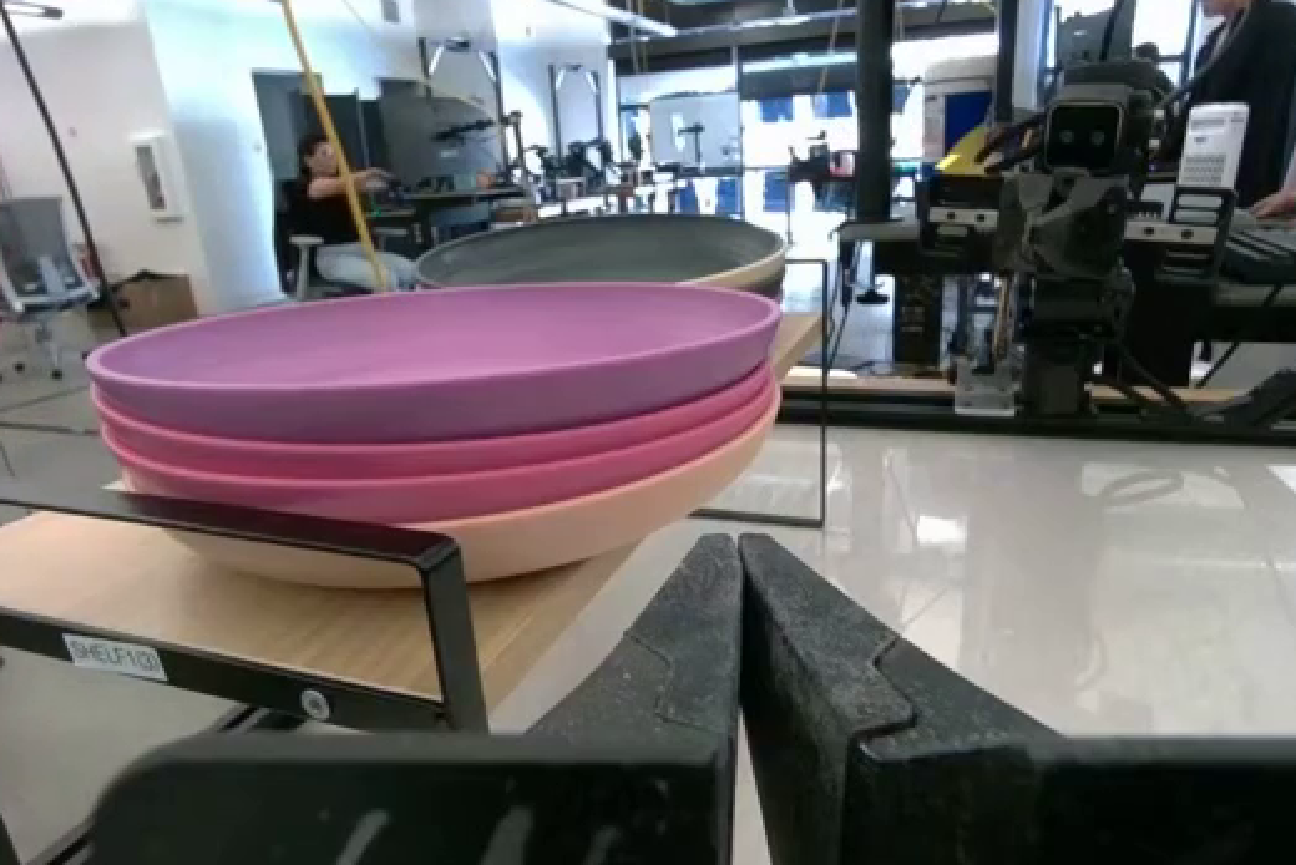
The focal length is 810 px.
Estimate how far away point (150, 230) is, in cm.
540.6
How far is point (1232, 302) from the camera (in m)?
0.910
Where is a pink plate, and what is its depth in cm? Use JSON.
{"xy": [198, 452], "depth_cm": 16.8}
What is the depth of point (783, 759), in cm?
7.6
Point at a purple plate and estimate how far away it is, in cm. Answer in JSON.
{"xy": [275, 365], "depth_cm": 27.9}
